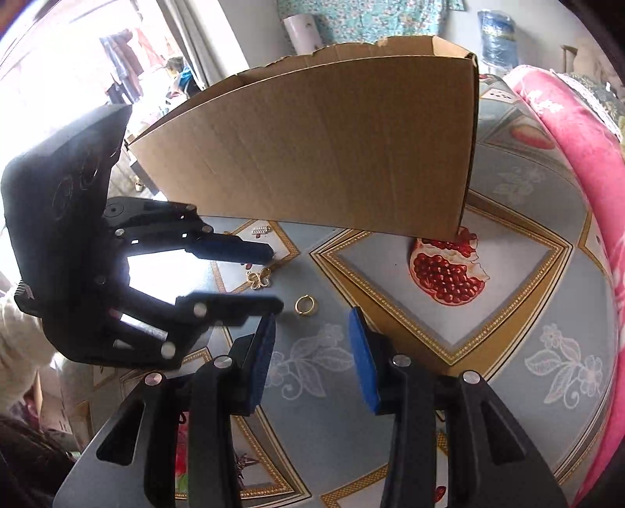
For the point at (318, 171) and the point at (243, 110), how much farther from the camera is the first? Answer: The point at (318, 171) sits 2.2 centimetres further back.
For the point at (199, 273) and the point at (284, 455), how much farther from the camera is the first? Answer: The point at (199, 273) sits 10.4 centimetres further back.
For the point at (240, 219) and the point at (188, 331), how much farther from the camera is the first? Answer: The point at (240, 219) sits 14.1 centimetres further back.
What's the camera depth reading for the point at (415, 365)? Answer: Maybe 7.1 centimetres.
